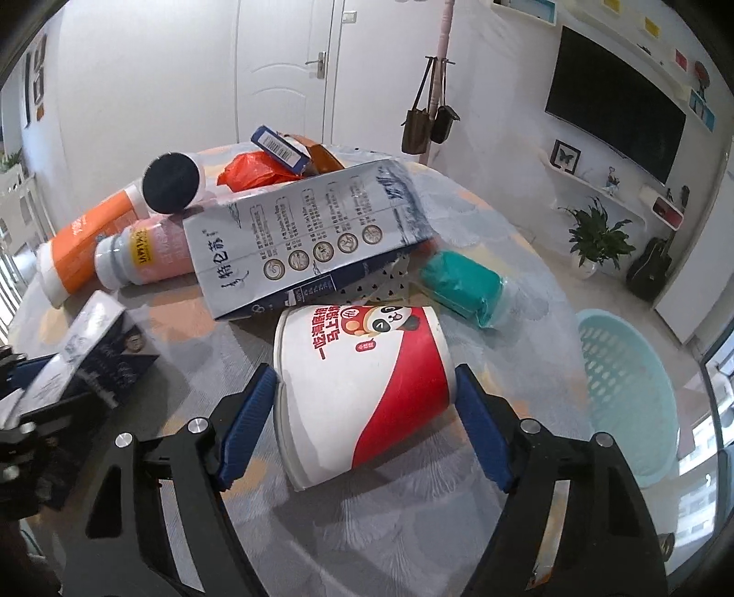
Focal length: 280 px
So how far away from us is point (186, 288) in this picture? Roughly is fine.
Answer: about 17 cm
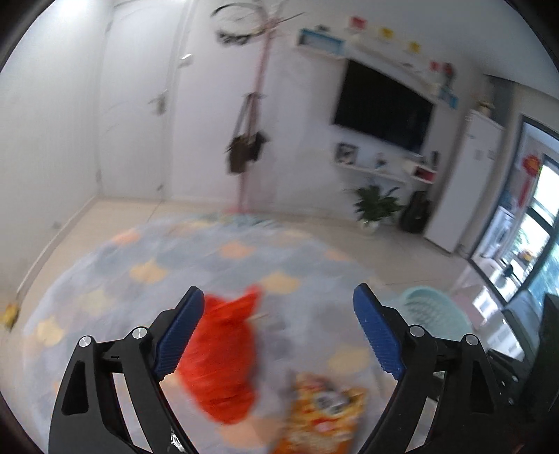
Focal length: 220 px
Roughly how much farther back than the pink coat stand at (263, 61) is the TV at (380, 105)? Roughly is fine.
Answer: about 37 cm
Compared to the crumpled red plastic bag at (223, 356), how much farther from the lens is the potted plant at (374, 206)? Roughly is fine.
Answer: about 155 cm
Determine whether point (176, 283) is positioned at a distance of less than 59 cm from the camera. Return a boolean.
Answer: true
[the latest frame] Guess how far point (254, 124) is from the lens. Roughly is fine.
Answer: about 131 cm
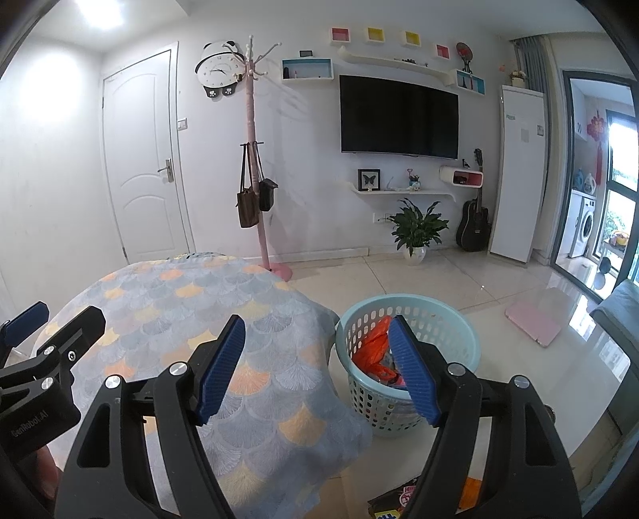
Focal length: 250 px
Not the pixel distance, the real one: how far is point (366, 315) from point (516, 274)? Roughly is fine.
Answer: about 204 cm
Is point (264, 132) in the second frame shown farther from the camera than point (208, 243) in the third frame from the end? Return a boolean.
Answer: true
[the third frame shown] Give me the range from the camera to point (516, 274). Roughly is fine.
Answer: about 168 cm
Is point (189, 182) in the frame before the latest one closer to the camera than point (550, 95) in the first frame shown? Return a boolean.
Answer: false
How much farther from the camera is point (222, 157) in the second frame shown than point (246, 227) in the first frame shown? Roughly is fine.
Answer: 152 cm
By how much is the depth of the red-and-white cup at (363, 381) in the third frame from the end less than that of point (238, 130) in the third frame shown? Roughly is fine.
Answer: 149 cm
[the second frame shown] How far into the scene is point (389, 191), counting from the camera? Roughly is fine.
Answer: about 195 cm
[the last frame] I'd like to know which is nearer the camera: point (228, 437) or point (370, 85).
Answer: point (228, 437)
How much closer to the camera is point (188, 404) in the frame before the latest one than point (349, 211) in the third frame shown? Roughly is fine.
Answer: 183 cm
